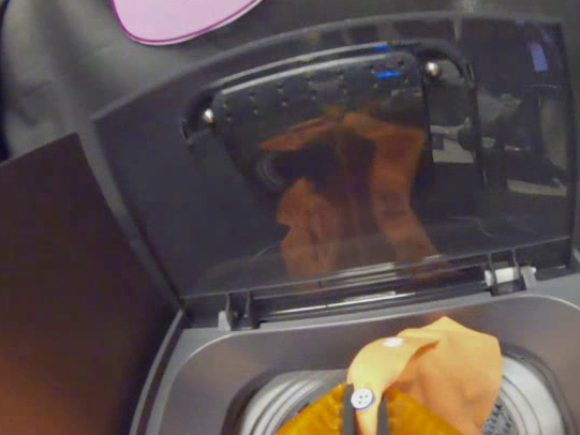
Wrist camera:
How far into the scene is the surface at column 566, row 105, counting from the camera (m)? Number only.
0.173
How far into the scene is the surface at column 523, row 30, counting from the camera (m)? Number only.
0.158
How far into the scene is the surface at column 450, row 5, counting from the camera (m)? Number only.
0.304
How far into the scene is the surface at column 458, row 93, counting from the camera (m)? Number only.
0.190
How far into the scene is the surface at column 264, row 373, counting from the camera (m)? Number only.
0.243
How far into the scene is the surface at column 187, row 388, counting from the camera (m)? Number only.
0.236
